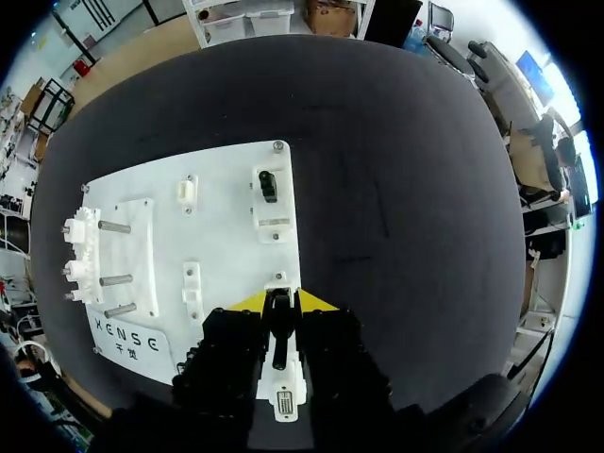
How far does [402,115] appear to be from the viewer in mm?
193

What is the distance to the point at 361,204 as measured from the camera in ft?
0.575

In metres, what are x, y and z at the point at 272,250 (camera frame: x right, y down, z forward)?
(-0.015, 0.024, 0.160)

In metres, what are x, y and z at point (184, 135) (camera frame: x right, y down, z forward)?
(-0.118, -0.095, 0.185)

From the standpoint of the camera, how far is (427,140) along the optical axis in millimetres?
189

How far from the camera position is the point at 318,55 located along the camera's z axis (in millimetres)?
206

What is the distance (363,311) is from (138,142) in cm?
32.0

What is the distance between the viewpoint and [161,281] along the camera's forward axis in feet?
0.507

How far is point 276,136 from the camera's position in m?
0.184

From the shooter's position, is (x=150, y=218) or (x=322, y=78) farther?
(x=322, y=78)

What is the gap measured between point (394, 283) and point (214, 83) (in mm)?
306

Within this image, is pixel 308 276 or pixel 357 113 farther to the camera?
pixel 357 113

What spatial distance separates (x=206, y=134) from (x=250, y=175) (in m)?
0.076

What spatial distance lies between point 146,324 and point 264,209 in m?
0.176

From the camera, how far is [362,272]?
16.7 centimetres

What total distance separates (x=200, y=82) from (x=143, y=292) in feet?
0.849

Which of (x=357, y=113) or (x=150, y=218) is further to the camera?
(x=357, y=113)

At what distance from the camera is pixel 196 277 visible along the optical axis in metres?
0.155

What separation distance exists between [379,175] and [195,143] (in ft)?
0.627

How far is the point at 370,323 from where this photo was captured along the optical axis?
0.159m

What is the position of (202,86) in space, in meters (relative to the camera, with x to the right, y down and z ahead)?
(-0.114, -0.173, 0.196)
